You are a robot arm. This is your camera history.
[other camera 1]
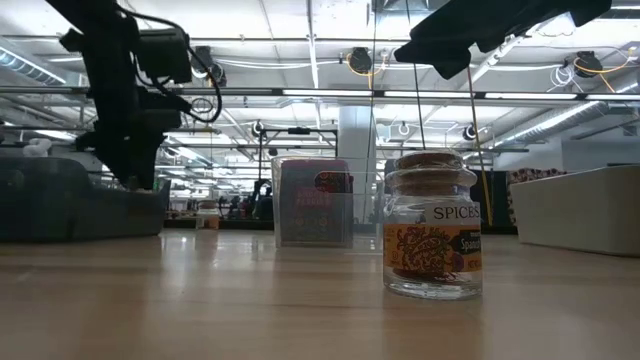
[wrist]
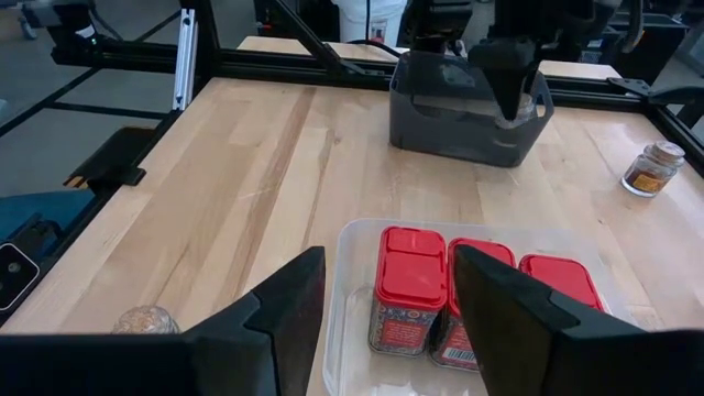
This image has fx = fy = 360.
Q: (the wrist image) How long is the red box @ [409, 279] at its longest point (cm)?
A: 9.7 centimetres
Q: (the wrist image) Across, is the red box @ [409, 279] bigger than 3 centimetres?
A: yep
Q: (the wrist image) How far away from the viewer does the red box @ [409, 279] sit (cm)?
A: 23.7 centimetres
